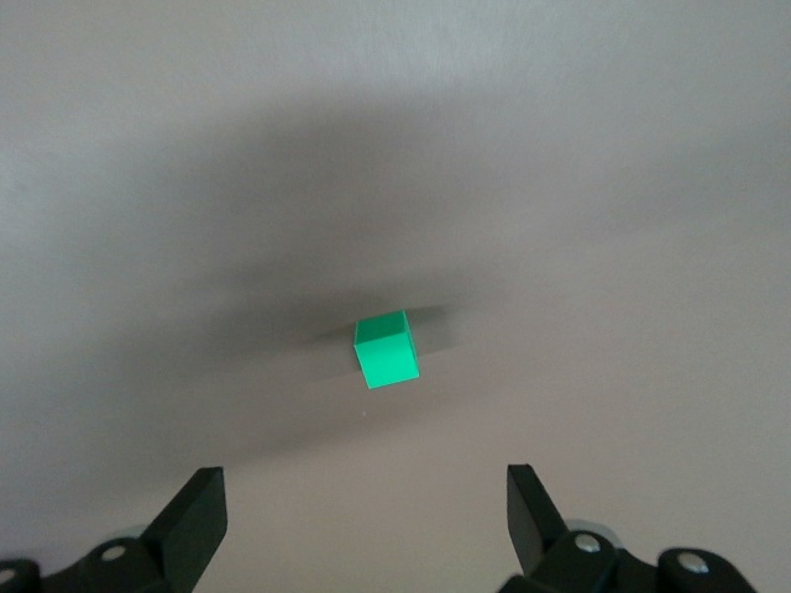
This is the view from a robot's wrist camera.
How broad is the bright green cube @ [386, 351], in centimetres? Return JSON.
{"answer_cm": 3.8}
